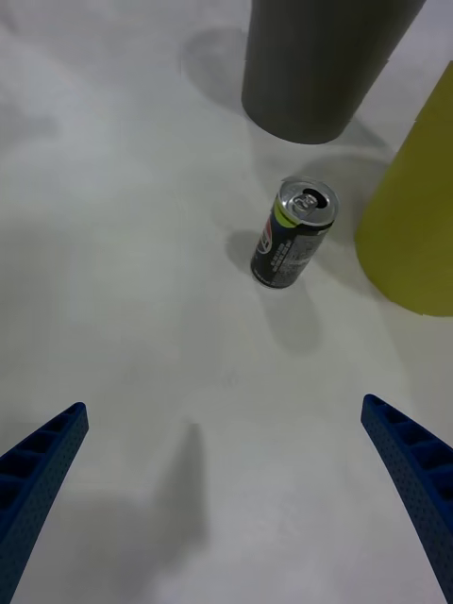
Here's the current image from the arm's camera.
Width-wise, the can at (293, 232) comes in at 5 cm.
